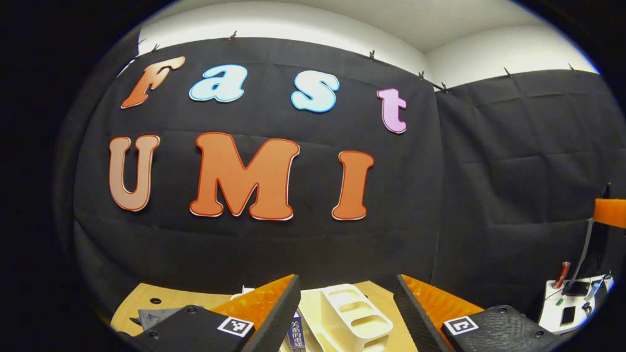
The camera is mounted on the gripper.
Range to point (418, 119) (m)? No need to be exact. 1.02 m
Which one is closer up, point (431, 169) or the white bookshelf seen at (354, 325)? The white bookshelf seen at (354, 325)
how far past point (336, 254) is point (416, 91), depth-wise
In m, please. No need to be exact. 0.27 m
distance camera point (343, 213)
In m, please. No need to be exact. 0.81 m
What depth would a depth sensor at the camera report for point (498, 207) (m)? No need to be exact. 0.67 m
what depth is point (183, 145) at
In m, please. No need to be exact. 0.61 m
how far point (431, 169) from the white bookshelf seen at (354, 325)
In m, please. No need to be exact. 1.01 m
